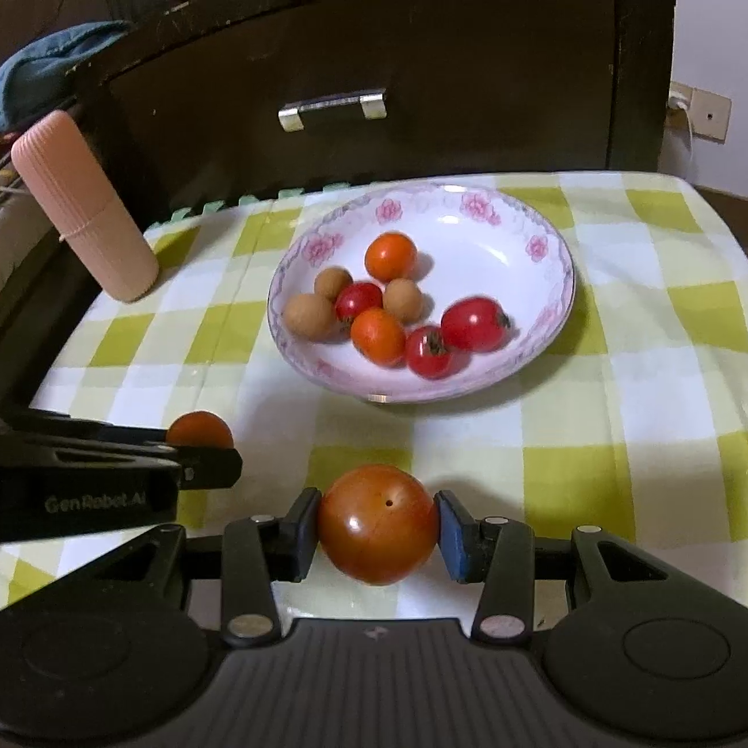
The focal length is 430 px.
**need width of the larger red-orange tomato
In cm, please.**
~3.6 cm.

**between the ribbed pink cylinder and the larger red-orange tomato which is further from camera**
The ribbed pink cylinder.

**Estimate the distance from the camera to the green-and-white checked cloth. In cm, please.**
~21.1 cm.

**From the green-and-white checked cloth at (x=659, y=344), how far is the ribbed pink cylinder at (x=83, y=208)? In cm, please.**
~41.2 cm.

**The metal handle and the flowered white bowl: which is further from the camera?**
The metal handle.

